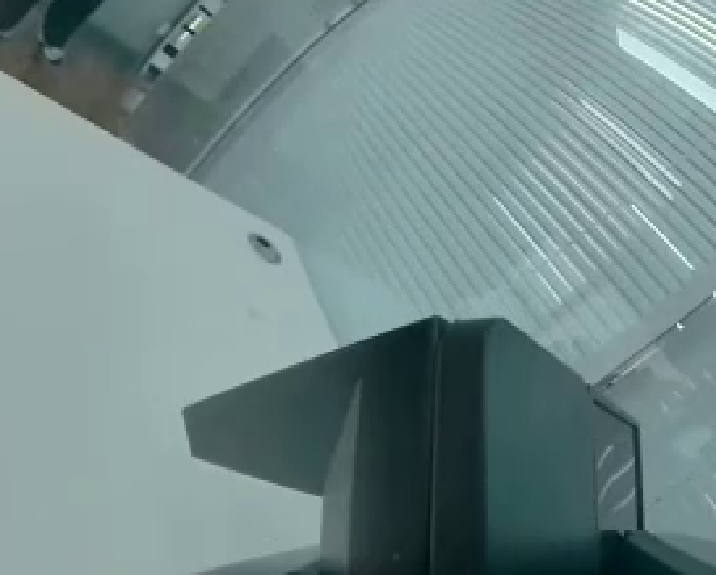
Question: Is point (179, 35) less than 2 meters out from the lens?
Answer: no

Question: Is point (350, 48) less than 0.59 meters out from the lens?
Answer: no

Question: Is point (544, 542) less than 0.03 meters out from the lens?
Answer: no

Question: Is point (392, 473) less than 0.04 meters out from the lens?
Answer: no

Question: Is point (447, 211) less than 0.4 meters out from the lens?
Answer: no

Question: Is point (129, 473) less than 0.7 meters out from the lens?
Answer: yes

